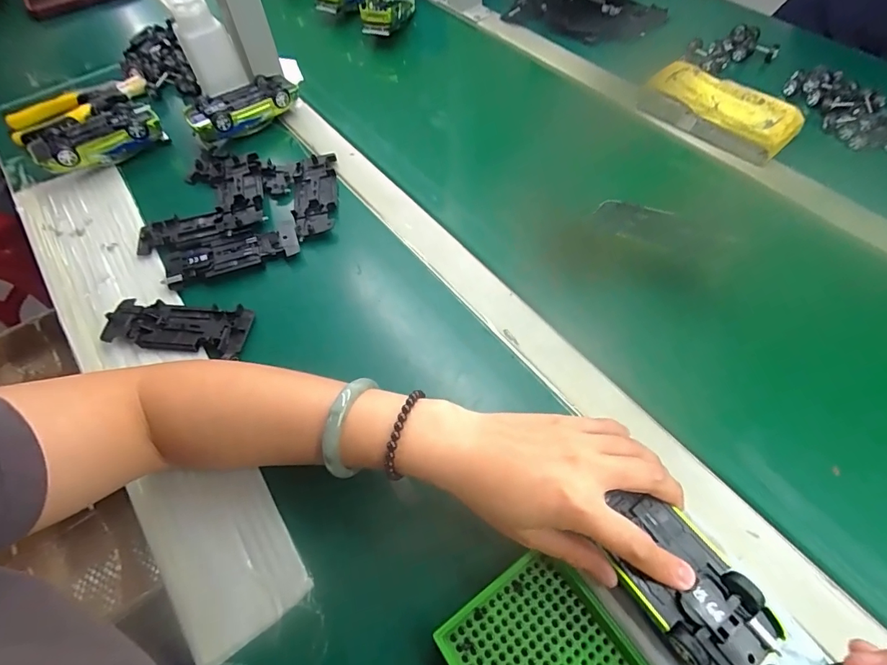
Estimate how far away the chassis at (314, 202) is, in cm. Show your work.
Opposite edges: (314, 154), (314, 236)
True size ≈ 8.9 cm
Size in pixels = 236 − 154 = 82 px
Focal length ≈ 440 px
Depth = focal length × true size ÷ size in pixels = 440 × 8.9 ÷ 82 = 47.8 cm
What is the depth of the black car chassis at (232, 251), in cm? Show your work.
Opposite edges: (165, 271), (297, 236)
True size ≈ 13.4 cm
Size in pixels = √((297 − 165)² + (271 − 236)²) = 137 px
Depth = focal length × true size ÷ size in pixels = 440 × 13.4 ÷ 137 = 43.0 cm
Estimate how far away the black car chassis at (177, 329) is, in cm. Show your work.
Opposite edges: (105, 325), (248, 333)
True size ≈ 12.8 cm
Size in pixels = √((248 − 105)² + (333 − 325)²) = 143 px
Depth = focal length × true size ÷ size in pixels = 440 × 12.8 ÷ 143 = 39.4 cm
